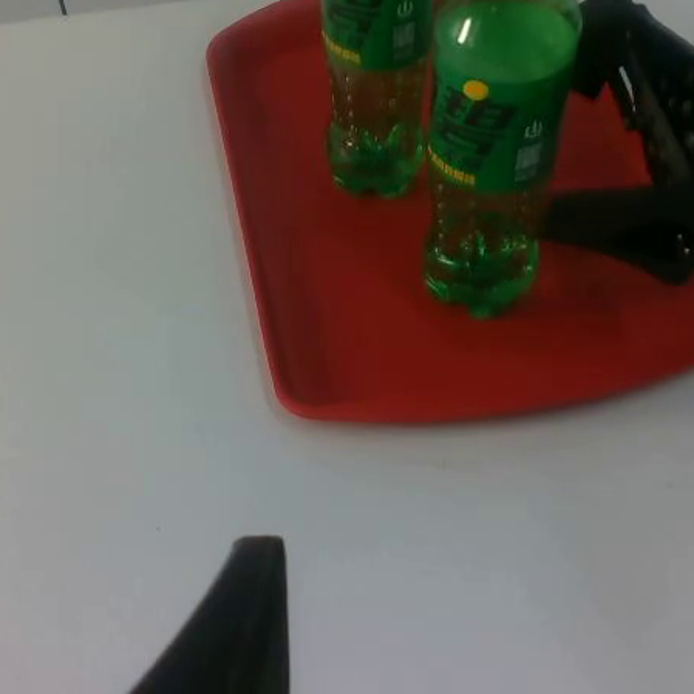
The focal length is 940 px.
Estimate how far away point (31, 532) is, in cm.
44.3
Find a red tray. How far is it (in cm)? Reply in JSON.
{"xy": [360, 342], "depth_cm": 50.3}
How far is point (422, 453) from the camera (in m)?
0.461
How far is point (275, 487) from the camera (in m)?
0.452
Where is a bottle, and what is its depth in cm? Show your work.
Location: (509, 25)
Endpoints: (430, 130), (559, 137)
Size in the image = sqrt((559 - 430)^2 + (137 - 130)^2) = 129 px
Actual size ≈ 5.7 cm
Depth = focal length * actual size / size in the image = 940 * 5.7 / 129 = 41.5 cm
